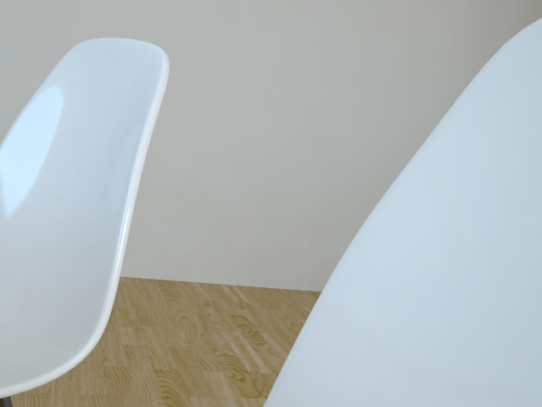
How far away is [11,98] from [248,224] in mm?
1209

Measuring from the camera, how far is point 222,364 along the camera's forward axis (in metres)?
2.52

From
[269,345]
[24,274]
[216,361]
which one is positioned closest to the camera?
[24,274]

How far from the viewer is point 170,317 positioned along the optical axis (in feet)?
9.82

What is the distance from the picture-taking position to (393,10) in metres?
3.73

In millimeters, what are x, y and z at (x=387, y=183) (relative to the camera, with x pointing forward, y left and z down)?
(3852, -601, -101)

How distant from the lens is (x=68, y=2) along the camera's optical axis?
3338 millimetres

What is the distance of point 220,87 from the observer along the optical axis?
3560 mm

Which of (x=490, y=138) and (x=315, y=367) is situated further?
(x=315, y=367)

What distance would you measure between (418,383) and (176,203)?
3.23m

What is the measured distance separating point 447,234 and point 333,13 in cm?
338

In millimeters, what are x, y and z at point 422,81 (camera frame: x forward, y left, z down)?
(3823, -784, -631)

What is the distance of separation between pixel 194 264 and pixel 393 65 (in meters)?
1.40

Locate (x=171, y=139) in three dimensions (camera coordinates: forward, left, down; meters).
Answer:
(3.54, 0.46, -0.30)

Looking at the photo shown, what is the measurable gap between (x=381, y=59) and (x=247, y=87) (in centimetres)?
71

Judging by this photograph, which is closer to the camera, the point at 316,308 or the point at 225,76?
the point at 316,308

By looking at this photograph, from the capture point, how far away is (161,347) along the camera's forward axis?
8.54ft

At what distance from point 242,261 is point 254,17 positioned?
1.17 meters

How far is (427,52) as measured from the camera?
12.5 feet

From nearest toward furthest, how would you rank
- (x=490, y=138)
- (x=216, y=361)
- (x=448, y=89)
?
(x=490, y=138)
(x=216, y=361)
(x=448, y=89)

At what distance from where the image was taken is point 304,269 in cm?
380

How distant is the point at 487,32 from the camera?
12.7ft

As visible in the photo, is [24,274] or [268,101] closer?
[24,274]
